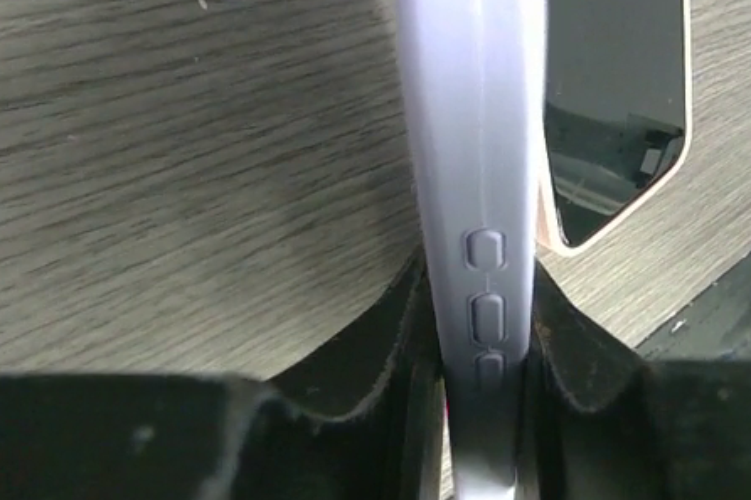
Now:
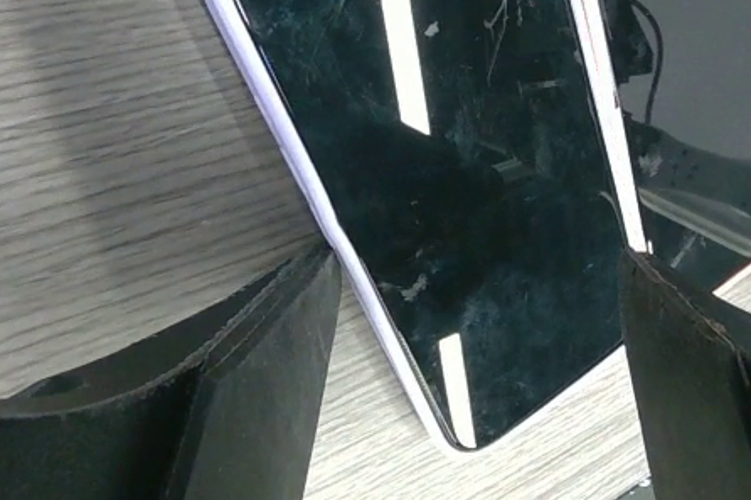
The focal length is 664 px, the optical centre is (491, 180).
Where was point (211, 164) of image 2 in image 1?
[79, 65]
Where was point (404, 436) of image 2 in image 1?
hidden
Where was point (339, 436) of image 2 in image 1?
hidden
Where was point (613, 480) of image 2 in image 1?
hidden
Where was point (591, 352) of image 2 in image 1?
hidden
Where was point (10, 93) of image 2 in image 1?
out of view
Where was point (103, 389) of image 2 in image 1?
on the gripper
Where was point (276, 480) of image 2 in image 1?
on the gripper
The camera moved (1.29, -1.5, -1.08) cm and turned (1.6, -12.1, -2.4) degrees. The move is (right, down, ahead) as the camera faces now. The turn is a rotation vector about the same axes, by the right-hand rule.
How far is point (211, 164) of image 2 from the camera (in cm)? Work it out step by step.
Same point in image 1: (79, 65)
Lens distortion: small
Corrected for the turn = (79, 65) rotated by (-1.6, 12.1, 2.4) degrees = (258, 82)
Shift in y = 82 - 164 = -82 px
Pixels from centre = 82 - 180 = -98 px
Depth = (focal length * move down - pixels from centre * move ahead) / shift = (664 * (-1.5) - (-98) * (-1.08)) / (-82) = (-996 - 105.84) / (-82) = -1101.84 / (-82) = 13.4 cm
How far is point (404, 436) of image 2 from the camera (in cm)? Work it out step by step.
Same point in image 1: hidden, so can't triangulate
Depth ≈ 18.1 cm
